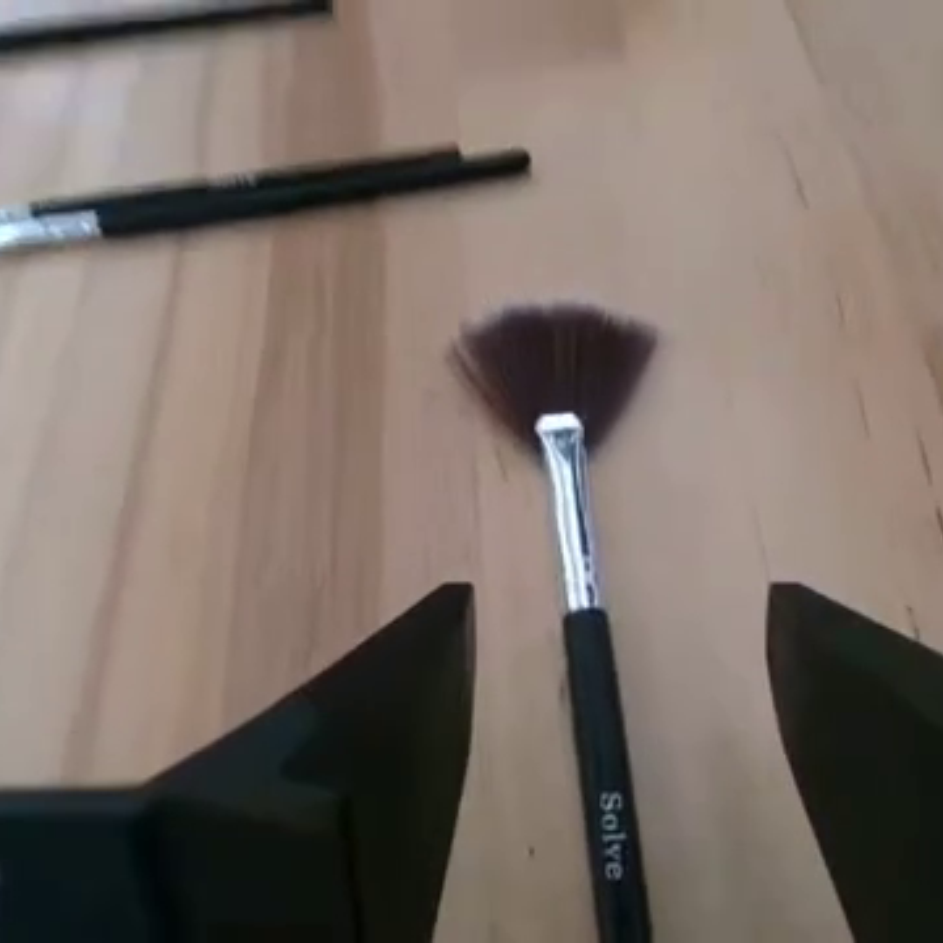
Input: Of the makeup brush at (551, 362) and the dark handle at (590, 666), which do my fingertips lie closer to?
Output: the dark handle
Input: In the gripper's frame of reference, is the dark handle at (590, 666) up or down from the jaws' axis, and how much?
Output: 0.8 inches down
